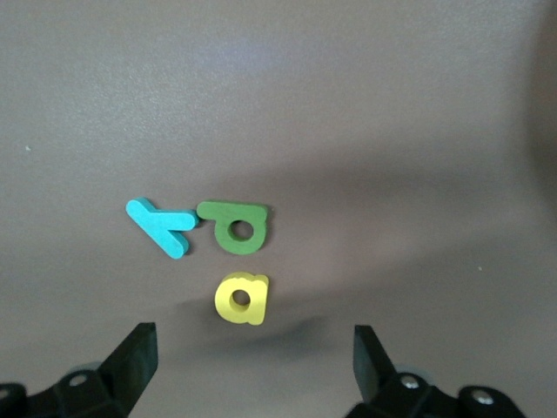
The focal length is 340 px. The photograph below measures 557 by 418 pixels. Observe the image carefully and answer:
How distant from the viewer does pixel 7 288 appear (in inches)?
6.88

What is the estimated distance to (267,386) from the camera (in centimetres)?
18.2

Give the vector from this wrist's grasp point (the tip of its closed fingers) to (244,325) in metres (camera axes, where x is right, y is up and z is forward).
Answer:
(-0.008, 0.000, 0.011)

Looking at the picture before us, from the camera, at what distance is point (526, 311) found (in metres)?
0.169

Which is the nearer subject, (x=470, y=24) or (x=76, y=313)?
(x=470, y=24)

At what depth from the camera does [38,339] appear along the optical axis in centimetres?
18.0

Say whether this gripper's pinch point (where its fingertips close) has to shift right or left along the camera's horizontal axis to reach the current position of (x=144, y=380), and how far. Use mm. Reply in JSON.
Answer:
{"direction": "left", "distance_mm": 45}

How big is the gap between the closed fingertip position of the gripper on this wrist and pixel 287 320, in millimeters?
18

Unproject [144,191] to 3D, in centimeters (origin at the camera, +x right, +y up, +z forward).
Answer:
(-6.6, 0.9, 16.2)

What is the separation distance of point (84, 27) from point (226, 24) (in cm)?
6.3

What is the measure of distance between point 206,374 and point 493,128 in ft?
0.621

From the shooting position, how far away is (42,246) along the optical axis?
16.9 cm

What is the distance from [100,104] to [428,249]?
17.0 centimetres

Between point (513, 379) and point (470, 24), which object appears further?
point (513, 379)

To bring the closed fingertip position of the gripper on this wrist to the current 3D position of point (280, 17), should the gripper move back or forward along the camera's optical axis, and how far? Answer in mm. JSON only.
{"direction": "back", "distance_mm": 18}

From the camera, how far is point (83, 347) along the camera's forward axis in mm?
180

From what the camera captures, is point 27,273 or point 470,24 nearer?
point 470,24

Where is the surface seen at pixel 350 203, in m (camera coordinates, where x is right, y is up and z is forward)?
(0.033, 0.003, 0.161)

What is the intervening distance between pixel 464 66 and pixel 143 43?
14.3 cm

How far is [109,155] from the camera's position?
159mm

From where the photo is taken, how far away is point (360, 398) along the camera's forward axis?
182mm

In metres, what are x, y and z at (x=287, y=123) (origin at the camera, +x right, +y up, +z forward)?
(0.003, 0.040, 0.154)

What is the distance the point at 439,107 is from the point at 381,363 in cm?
11.2

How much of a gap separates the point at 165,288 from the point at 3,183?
0.094 metres

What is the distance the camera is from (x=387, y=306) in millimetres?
171
